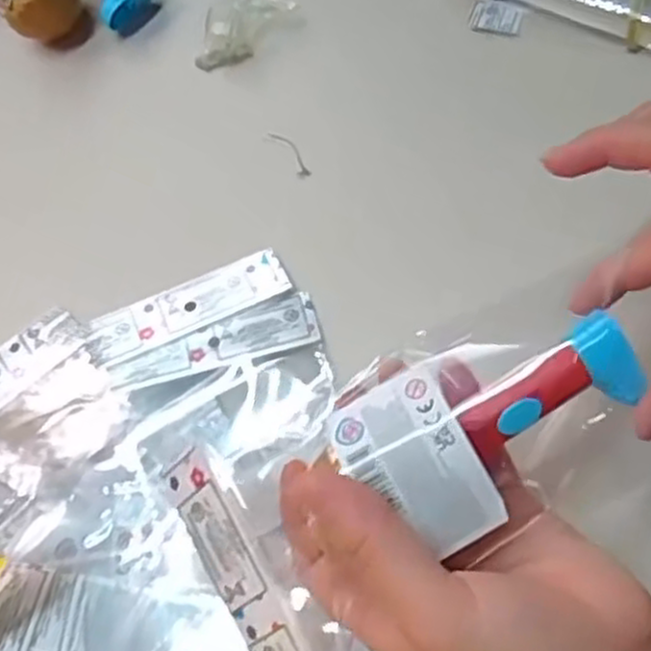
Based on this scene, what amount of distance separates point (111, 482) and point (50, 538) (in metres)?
0.033

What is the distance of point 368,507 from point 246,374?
0.152 metres

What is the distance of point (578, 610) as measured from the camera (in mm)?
224

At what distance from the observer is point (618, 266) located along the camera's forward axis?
0.259 metres

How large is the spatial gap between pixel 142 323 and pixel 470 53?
236 mm

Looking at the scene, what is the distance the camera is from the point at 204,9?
1.536 ft

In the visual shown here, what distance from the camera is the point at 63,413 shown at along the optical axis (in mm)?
378

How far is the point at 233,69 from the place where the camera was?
1.491 feet

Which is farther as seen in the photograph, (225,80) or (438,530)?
(225,80)

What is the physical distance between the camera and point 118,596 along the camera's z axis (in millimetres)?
343

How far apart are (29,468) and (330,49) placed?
10.90 inches

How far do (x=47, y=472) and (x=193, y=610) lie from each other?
0.095 metres

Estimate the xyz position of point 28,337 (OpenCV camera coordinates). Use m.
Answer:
(-0.144, 0.006, 0.409)

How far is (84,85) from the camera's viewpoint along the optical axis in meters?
0.480

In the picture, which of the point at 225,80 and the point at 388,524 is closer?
the point at 388,524

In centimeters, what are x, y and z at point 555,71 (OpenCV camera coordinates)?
(13.3, -14.6, 42.6)

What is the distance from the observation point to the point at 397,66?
44.8 cm

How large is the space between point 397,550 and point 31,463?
0.212 m

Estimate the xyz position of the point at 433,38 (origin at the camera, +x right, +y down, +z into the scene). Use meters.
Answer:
(0.063, -0.165, 0.436)

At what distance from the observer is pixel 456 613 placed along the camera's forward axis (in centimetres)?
22.0
